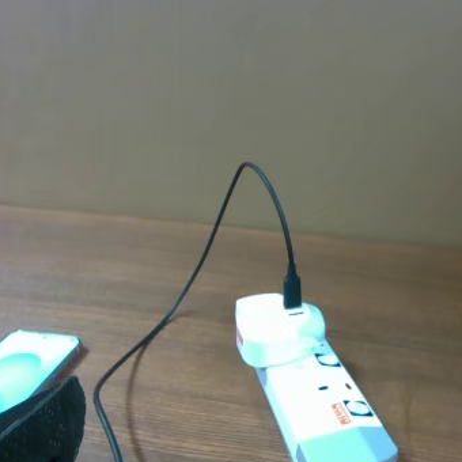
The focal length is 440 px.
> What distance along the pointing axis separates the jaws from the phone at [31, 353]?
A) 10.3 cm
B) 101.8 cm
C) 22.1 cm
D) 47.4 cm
C) 22.1 cm
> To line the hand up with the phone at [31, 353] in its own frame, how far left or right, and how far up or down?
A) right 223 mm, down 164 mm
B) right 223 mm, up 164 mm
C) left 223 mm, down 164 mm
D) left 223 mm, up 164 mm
C) left 223 mm, down 164 mm
